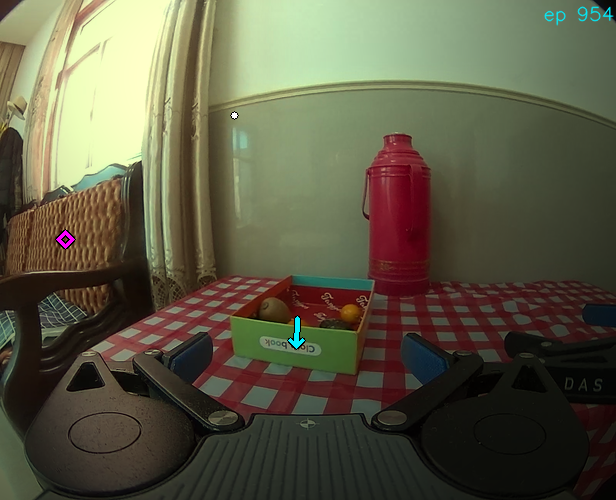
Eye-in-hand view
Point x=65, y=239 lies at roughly 87.3 cm from the camera.
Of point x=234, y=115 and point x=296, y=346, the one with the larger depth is point x=234, y=115.
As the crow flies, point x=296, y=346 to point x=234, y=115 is 75.3 cm.
